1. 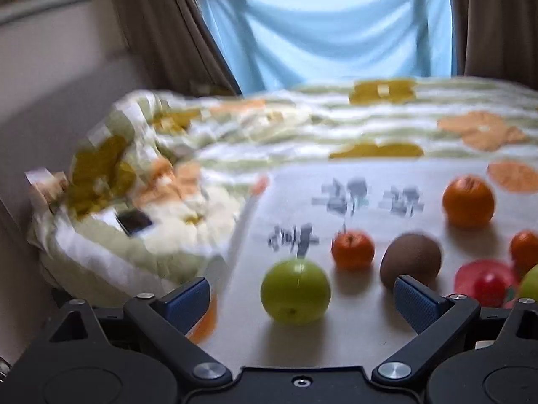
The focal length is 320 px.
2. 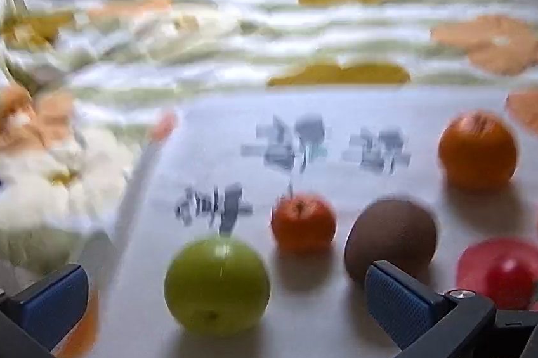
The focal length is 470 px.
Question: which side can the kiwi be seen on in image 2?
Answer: right

